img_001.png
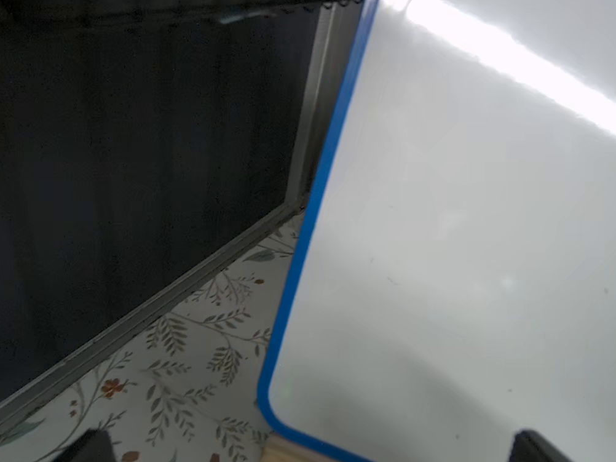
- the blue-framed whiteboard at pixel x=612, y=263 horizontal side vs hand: Right.
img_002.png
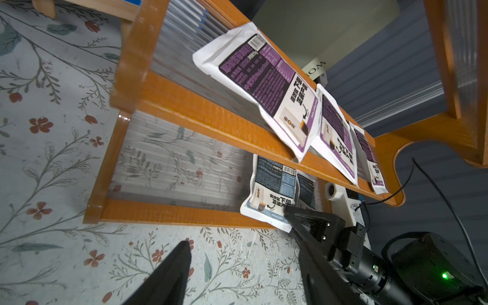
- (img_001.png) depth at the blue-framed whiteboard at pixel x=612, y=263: 0.157 meters.
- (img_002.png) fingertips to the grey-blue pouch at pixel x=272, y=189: 0.208 meters.
